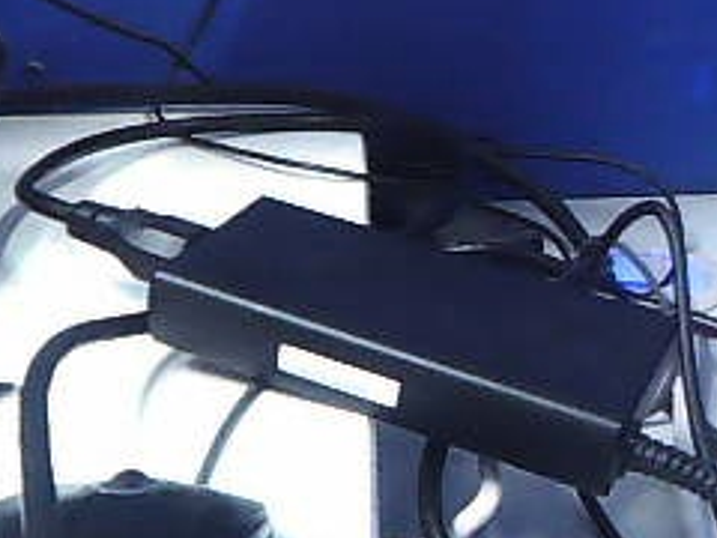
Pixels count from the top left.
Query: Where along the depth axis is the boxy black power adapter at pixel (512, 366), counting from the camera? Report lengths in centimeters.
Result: 33 cm
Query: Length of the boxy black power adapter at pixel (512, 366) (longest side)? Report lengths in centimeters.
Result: 13 cm
